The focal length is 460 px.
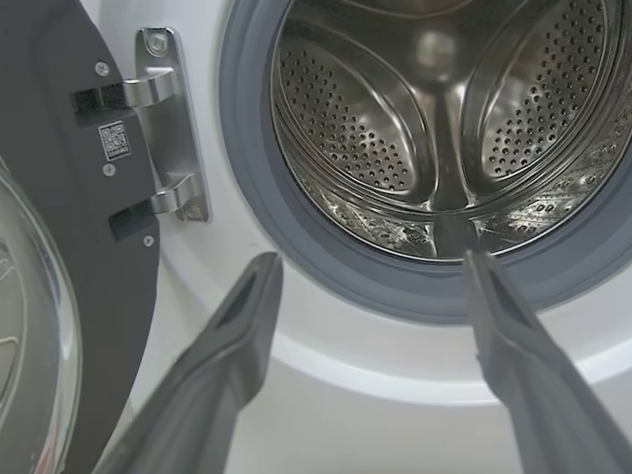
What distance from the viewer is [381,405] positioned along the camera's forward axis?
43.7cm

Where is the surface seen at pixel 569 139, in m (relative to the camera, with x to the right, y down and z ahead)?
(0.394, -0.153, 0.671)

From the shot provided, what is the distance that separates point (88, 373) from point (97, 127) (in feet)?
0.504

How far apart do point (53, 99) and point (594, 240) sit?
0.379 metres

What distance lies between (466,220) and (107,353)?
55.4 cm

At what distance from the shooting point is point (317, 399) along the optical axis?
0.450 metres

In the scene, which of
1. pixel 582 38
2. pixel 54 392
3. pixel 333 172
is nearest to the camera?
pixel 54 392

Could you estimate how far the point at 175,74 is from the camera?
1.080ft

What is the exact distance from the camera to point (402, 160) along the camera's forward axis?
0.741 metres

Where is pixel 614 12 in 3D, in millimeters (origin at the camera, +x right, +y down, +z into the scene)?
(409, -312, 578)

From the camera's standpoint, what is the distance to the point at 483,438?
439 mm

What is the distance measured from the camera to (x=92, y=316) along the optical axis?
0.308m

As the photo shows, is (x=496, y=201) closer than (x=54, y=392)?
No

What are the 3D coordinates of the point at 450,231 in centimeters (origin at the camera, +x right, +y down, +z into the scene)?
(20.8, -0.8, 69.7)

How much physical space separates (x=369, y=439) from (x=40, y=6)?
0.437 metres

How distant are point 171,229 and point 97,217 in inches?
3.86

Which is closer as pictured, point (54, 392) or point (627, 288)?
point (54, 392)

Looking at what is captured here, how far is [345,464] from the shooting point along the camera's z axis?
0.499 m

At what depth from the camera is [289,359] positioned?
1.416 ft

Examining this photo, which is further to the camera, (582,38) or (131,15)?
(582,38)

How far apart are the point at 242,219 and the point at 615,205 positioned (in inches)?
11.93

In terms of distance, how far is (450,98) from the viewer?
67.5 cm

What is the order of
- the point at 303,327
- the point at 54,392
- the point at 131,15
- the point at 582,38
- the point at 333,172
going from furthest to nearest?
the point at 333,172, the point at 582,38, the point at 303,327, the point at 131,15, the point at 54,392
